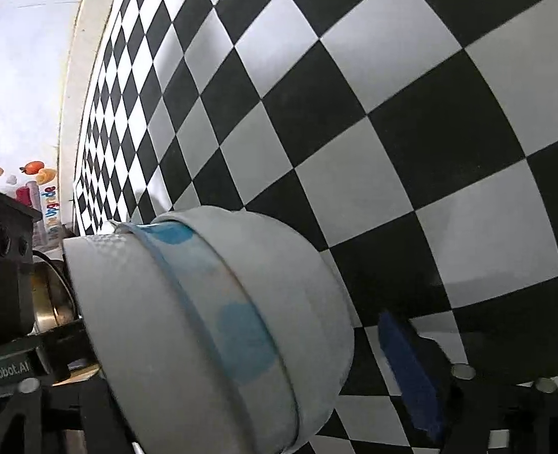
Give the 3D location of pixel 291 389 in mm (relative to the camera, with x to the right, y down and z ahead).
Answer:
(3, 47, 82)

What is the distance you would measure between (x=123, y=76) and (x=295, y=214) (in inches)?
10.69

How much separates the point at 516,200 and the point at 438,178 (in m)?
0.03

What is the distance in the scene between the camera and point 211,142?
182mm

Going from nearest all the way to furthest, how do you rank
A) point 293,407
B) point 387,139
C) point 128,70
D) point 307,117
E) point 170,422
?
point 170,422
point 293,407
point 387,139
point 307,117
point 128,70

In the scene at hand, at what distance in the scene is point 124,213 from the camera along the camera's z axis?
14.08 inches

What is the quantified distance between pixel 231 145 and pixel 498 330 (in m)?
0.16

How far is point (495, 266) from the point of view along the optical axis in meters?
0.08

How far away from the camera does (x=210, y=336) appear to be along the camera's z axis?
2.88 inches

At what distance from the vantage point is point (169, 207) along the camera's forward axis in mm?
248

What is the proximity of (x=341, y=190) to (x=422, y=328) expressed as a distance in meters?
0.07

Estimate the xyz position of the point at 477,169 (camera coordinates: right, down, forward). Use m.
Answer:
(0.062, -0.018, 0.083)

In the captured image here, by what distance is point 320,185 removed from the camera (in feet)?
0.43

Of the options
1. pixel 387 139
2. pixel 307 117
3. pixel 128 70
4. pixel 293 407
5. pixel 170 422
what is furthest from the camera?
pixel 128 70

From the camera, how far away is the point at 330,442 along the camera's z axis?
171mm

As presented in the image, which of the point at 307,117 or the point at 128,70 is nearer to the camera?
the point at 307,117

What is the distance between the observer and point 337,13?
0.10 m

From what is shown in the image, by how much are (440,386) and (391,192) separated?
69 millimetres

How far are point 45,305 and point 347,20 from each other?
109.6cm

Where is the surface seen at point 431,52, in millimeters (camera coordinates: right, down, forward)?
(50, -58, 82)

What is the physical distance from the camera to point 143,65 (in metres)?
0.24

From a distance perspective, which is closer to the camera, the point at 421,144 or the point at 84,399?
the point at 84,399

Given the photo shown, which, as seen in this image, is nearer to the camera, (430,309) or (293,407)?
(293,407)
